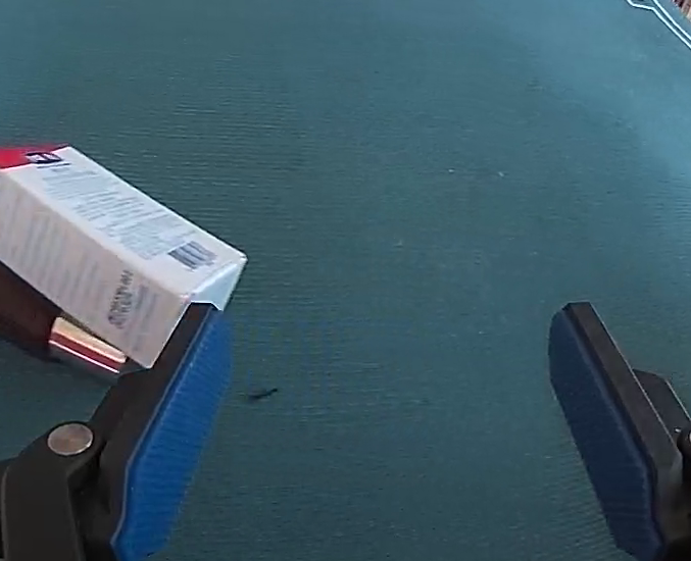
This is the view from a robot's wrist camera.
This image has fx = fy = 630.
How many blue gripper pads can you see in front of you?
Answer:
Two
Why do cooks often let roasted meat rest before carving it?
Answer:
Resting helps the meat hold on to its juices when it is cut.
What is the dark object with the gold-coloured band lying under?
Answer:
It is lying under the white package with printed text.
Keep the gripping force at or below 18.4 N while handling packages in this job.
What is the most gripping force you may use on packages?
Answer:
18.4 N
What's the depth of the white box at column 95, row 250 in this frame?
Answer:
That's 145mm.
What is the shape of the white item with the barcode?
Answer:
A rectangular block
